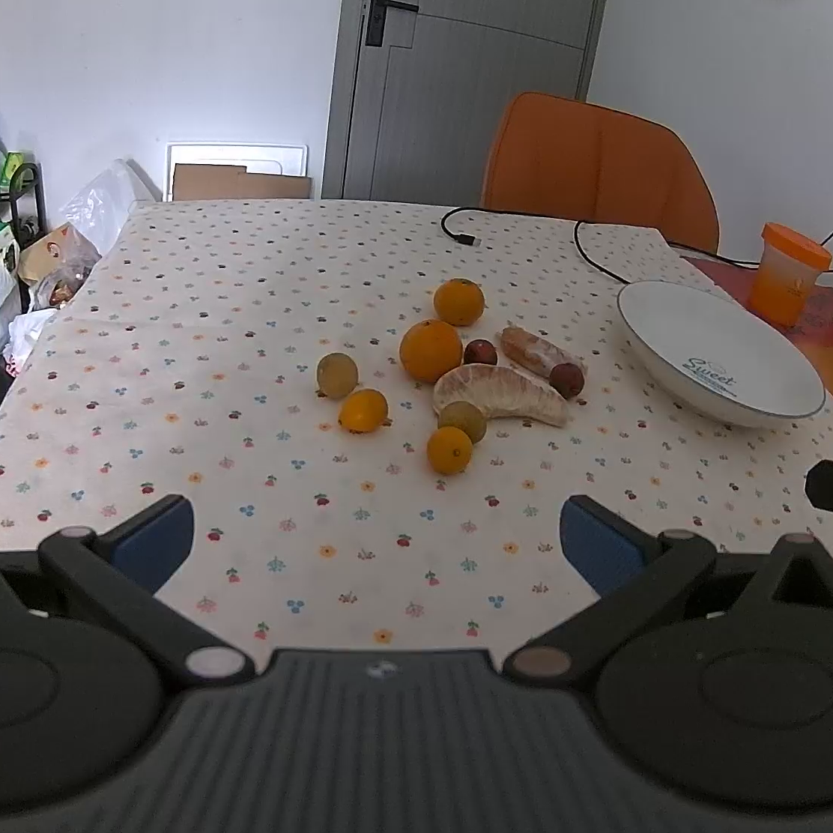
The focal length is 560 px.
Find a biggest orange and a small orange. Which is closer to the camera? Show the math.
Biggest orange: pixel (429, 351), depth ≈ 35.5 cm
Small orange: pixel (458, 301), depth ≈ 42.4 cm
Depths: 35.5 < 42.4
Answer: biggest orange
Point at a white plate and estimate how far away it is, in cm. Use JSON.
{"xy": [704, 348], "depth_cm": 45.3}
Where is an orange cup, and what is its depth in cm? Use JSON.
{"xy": [791, 260], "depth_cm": 52.9}
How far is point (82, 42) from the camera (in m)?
1.378
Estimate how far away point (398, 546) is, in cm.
25.5
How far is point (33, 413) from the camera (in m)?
0.289
